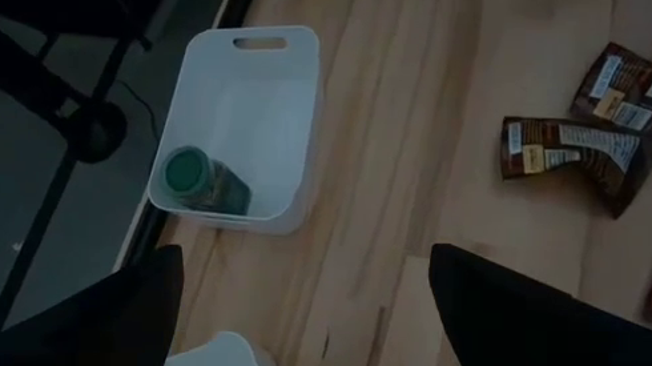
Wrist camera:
the green-lidded jar aperture needed = 46 mm.
distance from camera to the green-lidded jar = 348 mm.
